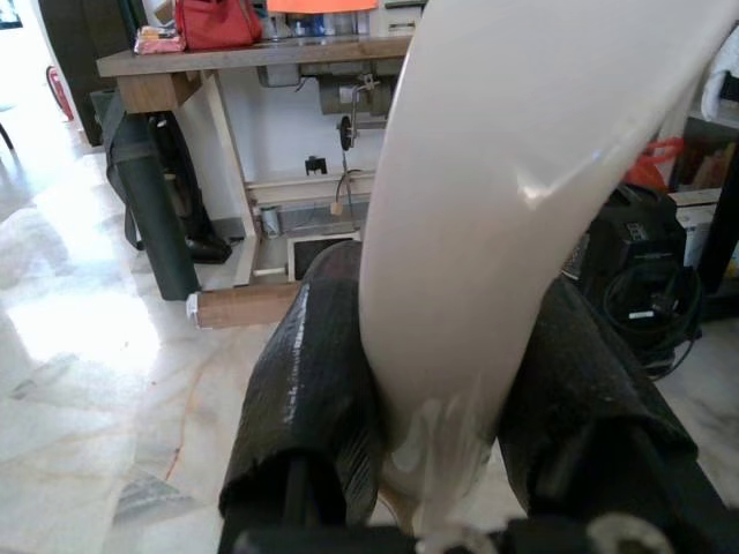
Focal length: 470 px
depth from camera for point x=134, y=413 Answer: 110 cm
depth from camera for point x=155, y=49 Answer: 113 cm
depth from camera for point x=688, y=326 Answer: 101 cm
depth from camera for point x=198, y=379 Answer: 119 cm
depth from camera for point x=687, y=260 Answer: 121 cm
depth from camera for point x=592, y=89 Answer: 7 cm
